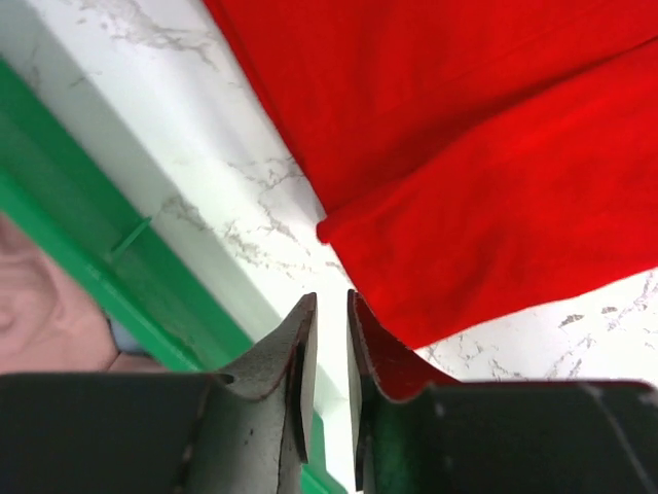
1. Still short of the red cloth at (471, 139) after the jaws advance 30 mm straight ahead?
yes
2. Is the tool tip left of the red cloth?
yes
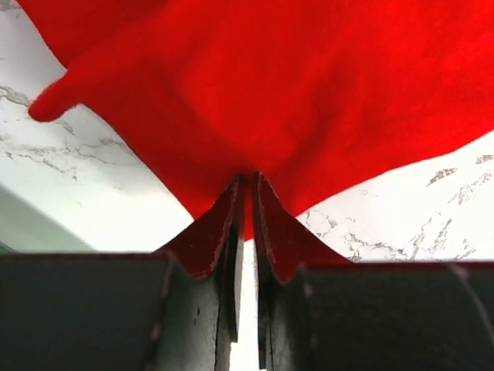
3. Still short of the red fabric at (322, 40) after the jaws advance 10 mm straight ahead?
yes
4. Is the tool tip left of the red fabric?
yes
